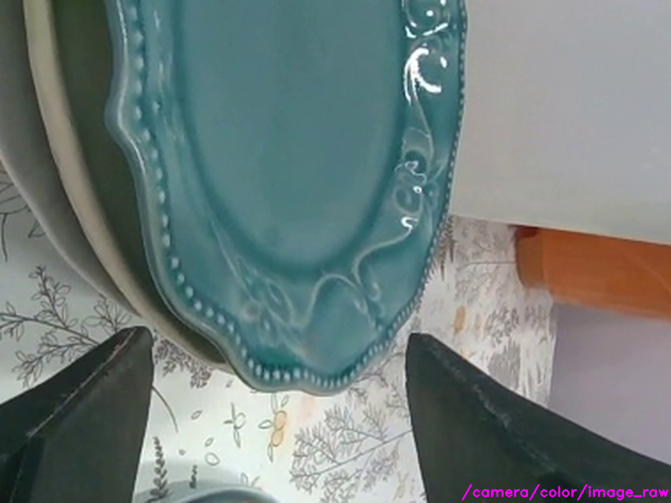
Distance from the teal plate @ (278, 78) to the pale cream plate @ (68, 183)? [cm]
The straight-line distance between the pale cream plate @ (68, 183) and the teal plate @ (278, 78) is 7.6 centimetres.
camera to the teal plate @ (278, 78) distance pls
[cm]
The camera is separated from the teal plate @ (278, 78) by 19.6 centimetres.
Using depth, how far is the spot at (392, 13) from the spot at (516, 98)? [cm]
The distance from the spot at (392, 13) to the spot at (516, 98) is 10.3 centimetres.
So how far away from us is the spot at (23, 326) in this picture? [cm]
From the viewpoint of this photo, the spot at (23, 326) is 19.1 centimetres away.
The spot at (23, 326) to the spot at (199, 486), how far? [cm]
The direct distance between the spot at (23, 326) and the spot at (199, 486) works out to 10.9 centimetres.
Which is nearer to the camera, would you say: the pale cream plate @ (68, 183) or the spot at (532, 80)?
From the camera's viewpoint, the closer of the pale cream plate @ (68, 183) and the spot at (532, 80) is the pale cream plate @ (68, 183).
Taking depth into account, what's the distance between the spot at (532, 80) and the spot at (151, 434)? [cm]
As the crow flies, the spot at (532, 80) to the spot at (151, 434) is 23.2 centimetres.
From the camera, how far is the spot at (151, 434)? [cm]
The spot at (151, 434) sits 24.1 centimetres from the camera.
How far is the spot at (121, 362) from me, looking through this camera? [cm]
The spot at (121, 362) appears at a camera distance of 11.8 centimetres.
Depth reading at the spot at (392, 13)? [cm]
Along the camera's viewing axis, the spot at (392, 13) is 25.7 centimetres out.
